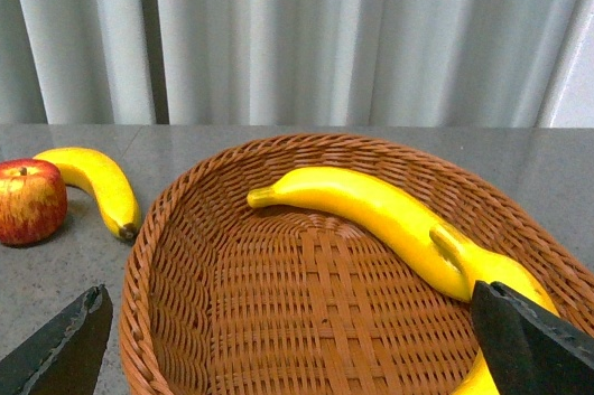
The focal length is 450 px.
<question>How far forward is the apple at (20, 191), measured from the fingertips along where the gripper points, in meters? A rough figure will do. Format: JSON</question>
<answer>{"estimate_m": 0.23}</answer>
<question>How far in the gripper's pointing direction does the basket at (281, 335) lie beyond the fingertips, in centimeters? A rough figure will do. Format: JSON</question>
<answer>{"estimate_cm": 12}</answer>
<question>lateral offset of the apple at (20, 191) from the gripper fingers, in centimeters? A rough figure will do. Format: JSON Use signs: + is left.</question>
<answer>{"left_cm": 19}</answer>
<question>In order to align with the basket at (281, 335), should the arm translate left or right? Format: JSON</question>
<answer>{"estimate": "right"}</answer>
